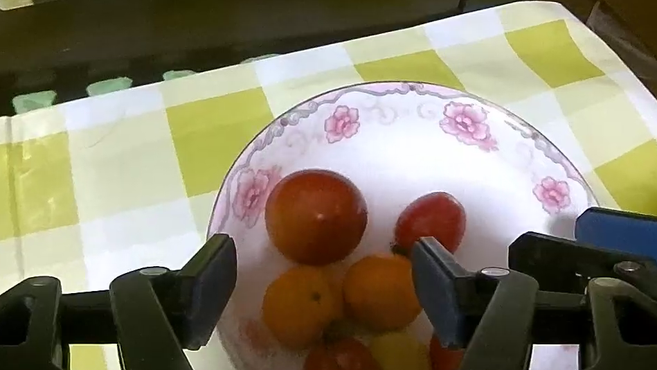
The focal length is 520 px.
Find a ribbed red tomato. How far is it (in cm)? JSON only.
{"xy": [343, 362], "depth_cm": 17.1}
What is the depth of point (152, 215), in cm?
23.5
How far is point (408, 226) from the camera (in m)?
0.22
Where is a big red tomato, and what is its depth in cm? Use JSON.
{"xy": [317, 225], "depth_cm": 19.8}
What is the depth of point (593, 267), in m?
0.14
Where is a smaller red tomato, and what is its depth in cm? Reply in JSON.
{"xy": [430, 222], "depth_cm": 21.9}
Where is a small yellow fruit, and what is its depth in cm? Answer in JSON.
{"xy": [401, 357], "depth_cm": 18.2}
